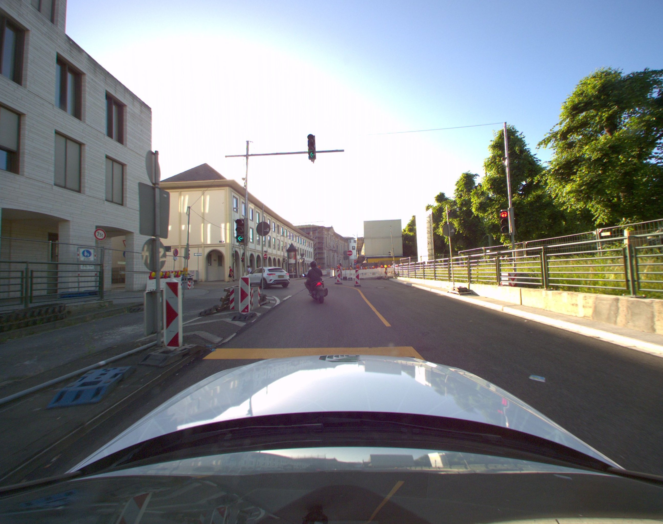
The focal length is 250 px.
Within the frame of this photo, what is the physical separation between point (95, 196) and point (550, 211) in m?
27.6

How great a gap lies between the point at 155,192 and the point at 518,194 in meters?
21.2

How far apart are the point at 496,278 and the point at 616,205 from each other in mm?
7754

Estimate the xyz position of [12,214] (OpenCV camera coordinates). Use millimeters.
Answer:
(-14279, -2017, 10953)

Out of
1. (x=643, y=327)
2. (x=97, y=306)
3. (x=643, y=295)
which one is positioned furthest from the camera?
(x=97, y=306)

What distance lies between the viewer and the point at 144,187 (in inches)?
170

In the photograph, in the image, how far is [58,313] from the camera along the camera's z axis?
6.45 m

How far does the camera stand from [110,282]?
16.9 meters

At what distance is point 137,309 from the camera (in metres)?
8.43

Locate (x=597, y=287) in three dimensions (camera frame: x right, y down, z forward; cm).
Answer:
(648, 66, 614)

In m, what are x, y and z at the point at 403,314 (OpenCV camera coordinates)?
(1.97, 1.57, 7.29)

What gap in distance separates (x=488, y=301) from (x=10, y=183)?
18.7 metres

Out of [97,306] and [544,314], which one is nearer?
[544,314]

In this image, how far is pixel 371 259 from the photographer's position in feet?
121

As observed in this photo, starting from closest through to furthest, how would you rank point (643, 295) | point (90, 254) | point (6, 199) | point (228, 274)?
point (643, 295) → point (6, 199) → point (90, 254) → point (228, 274)

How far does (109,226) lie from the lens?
1397cm

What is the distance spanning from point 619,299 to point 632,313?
0.31 metres

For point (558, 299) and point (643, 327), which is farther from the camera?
point (558, 299)

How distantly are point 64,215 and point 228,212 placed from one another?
1759 centimetres

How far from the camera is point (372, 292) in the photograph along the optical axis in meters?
13.4

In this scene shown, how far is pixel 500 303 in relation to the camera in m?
8.10

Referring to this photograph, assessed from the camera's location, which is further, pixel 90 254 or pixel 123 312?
pixel 90 254

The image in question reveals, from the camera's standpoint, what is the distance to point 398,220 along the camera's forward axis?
39.6m
